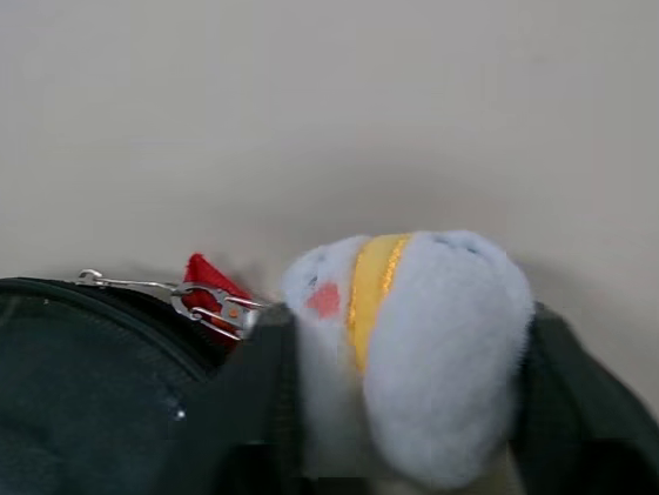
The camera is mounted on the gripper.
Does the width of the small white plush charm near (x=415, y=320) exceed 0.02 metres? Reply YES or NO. YES
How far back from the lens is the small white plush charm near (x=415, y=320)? 7.4 centimetres
